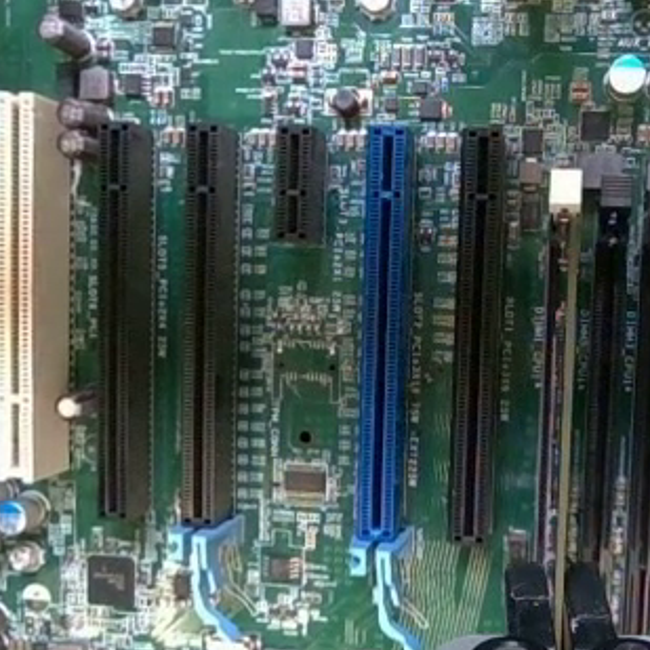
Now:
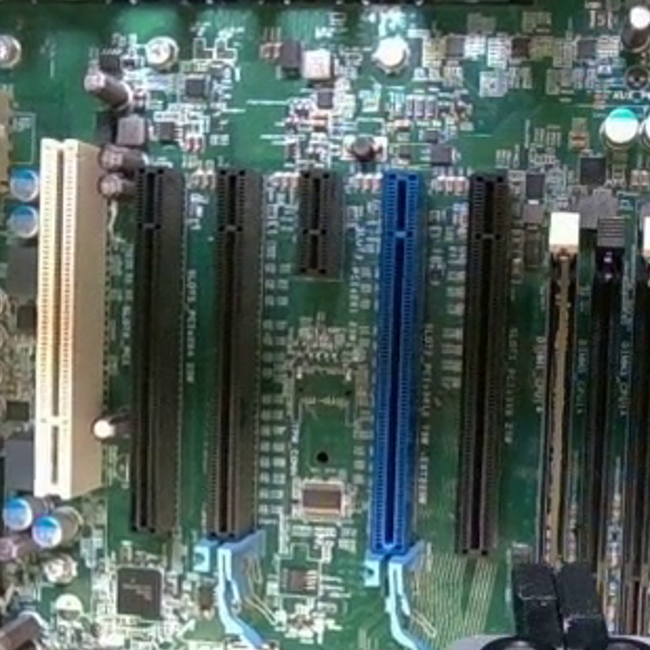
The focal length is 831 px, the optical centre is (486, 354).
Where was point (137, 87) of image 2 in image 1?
[100, 36]
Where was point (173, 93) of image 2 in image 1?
[140, 43]
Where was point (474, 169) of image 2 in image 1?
[466, 124]
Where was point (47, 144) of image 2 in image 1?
[0, 97]
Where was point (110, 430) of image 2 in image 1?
[76, 408]
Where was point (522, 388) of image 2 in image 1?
[520, 362]
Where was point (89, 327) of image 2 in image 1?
[51, 297]
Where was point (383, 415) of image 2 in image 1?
[370, 392]
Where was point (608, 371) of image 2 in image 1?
[613, 343]
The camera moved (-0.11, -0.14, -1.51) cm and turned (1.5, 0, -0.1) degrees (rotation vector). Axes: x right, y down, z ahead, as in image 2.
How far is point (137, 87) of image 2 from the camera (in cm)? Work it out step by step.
In image 1: (100, 36)
Lens distortion: small
With the camera's turn undone = (100, 36) rotated by (-1.5, 0, 0.1) degrees = (104, 60)
Parallax in x = 104 − 137 = -33 px
Pixels from centre = 104 − 486 = -382 px
Depth = (focal length × move right − pixels from centre × move ahead) ÷ parallax = (831 × (-0.11) − (-382) × (-1.51)) ÷ (-33) = (-91.41 − 576.82) ÷ (-33) = -668.23 ÷ (-33) = 20.2 cm
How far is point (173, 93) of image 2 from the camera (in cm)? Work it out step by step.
In image 1: (140, 43)
Lens distortion: small
With the camera's turn undone = (140, 43) rotated by (-1.5, 0, 0.1) degrees = (144, 67)
Parallax in x = 144 − 173 = -29 px
Pixels from centre = 144 − 486 = -342 px
Depth = (focal length × move right − pixels from centre × move ahead) ÷ parallax = (831 × (-0.11) − (-342) × (-1.51)) ÷ (-29) = (-91.41 − 516.42) ÷ (-29) = -607.83 ÷ (-29) = 21.0 cm
